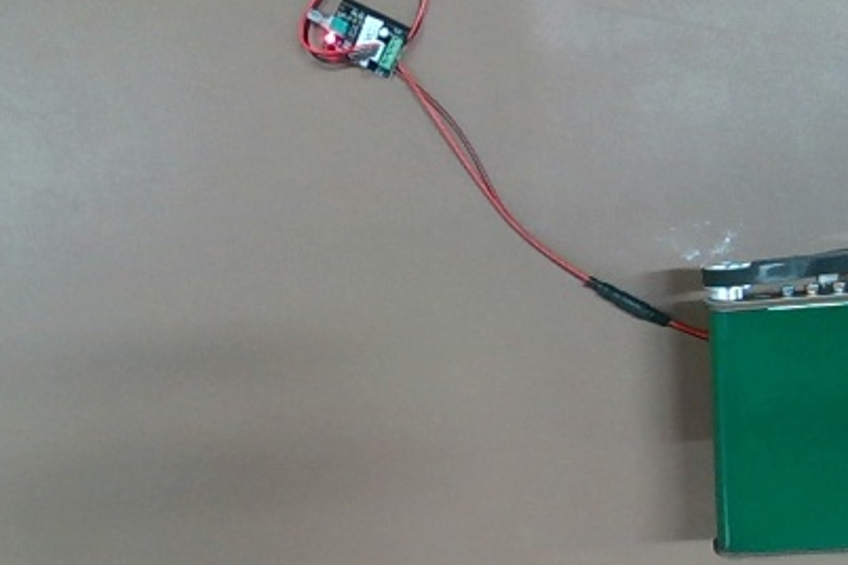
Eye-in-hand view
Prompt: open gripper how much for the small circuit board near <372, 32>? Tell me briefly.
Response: The small circuit board near <372, 32> is approximately 3.2cm in width.

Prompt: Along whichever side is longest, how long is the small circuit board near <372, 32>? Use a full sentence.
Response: The physical length of the small circuit board near <372, 32> comes to roughly 5.0cm.

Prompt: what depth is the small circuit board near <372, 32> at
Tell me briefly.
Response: The depth at the small circuit board near <372, 32> is 52.2cm.

